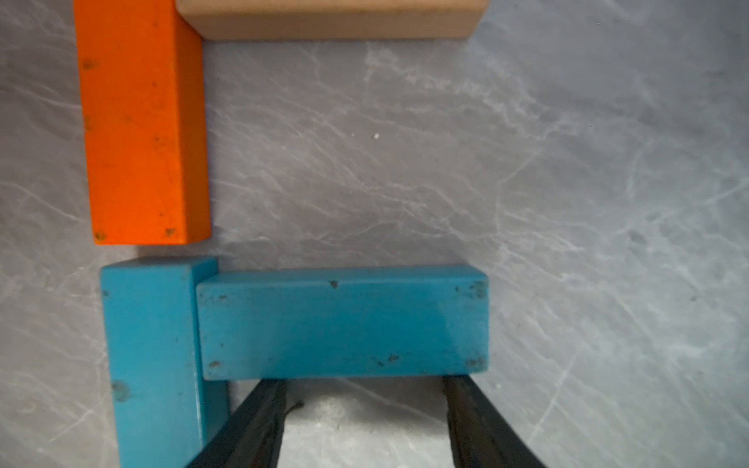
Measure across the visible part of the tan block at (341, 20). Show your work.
Physical span ≈ 8.8 cm
Edges: (185, 20), (480, 20)
Span in the image = 480 − 185 = 295 px
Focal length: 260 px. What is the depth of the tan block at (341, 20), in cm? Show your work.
Distance from the camera = focal length × physical span ÷ span in the image = 260 × 8.8 ÷ 295 = 7.8 cm
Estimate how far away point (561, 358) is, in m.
0.096
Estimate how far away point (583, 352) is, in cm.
9.6
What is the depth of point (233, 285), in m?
0.081
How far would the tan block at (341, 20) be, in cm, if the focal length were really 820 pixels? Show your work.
Distance from the camera = focal length × physical span ÷ span in the image = 820 × 8.8 ÷ 295 = 24.5 cm
